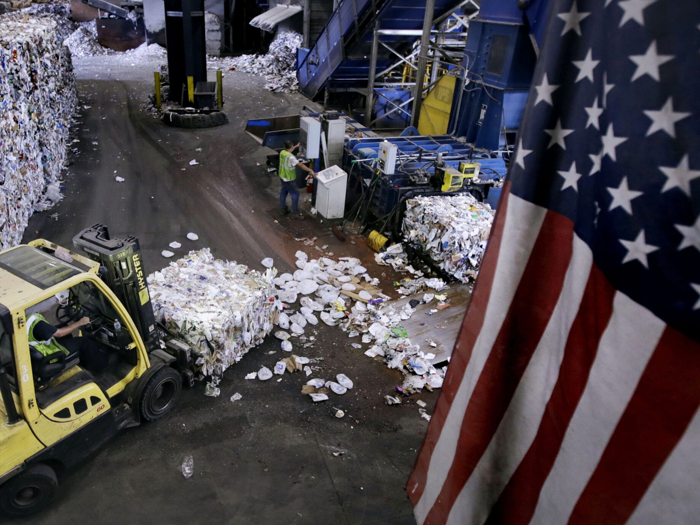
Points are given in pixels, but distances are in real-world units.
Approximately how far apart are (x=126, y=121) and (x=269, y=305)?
12.6 meters

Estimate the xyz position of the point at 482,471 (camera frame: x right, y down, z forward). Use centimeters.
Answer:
(58, 93, 228)

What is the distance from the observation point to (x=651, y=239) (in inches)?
65.9

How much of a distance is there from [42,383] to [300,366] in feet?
10.2

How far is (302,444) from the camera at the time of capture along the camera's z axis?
5456mm

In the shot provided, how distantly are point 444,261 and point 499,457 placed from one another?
6.42 m

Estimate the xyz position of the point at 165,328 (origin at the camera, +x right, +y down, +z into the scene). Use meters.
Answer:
(-2.32, 0.83, 6.03)

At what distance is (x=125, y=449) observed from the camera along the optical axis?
5135 millimetres

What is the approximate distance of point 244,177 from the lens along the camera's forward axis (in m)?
12.5

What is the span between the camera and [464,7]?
60.2ft

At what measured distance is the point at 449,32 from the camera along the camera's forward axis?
16396 millimetres

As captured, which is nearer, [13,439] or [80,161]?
[13,439]

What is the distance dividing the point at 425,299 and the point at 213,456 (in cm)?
419

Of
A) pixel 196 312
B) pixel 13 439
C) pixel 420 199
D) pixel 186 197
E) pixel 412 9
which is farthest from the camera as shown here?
pixel 412 9

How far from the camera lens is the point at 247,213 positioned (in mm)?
10694

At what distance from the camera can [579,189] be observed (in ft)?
6.33

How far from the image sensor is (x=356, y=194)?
10.7 metres

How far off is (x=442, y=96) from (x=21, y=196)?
9.69 m

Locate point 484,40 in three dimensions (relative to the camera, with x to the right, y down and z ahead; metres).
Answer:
(2.72, -4.57, 10.63)

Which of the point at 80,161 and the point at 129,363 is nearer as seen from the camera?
the point at 129,363

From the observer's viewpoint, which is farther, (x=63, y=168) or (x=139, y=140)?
(x=139, y=140)

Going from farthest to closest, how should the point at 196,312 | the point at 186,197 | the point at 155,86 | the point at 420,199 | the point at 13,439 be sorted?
the point at 155,86 > the point at 186,197 > the point at 420,199 > the point at 196,312 > the point at 13,439

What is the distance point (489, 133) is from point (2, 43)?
9900 millimetres
